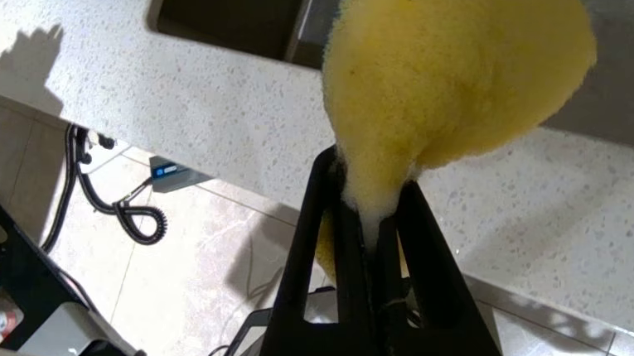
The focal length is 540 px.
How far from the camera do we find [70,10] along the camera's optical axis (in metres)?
0.547

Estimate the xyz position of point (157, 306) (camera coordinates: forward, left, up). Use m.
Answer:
(1.516, 0.458, -0.370)

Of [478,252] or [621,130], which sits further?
[621,130]

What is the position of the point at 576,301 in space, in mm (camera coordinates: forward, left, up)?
(309, -149, -72)

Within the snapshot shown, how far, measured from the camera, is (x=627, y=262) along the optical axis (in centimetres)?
30.1

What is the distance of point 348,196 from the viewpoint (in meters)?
0.119

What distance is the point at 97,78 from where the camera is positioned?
51.6cm

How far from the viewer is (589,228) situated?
31.2cm

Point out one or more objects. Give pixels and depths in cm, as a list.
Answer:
- sponge [451,36]: 11.6 cm

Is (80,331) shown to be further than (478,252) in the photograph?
Yes

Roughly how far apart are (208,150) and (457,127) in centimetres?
34.3

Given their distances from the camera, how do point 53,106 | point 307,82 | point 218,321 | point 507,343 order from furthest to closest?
point 218,321 → point 507,343 → point 53,106 → point 307,82

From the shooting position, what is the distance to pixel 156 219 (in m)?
1.555

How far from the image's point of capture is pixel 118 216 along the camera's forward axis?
1.613m

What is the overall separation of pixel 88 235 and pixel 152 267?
28.0 cm

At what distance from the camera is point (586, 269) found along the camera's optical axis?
31.0cm

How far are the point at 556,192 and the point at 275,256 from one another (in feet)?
3.621

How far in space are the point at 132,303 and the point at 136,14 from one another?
4.033 feet
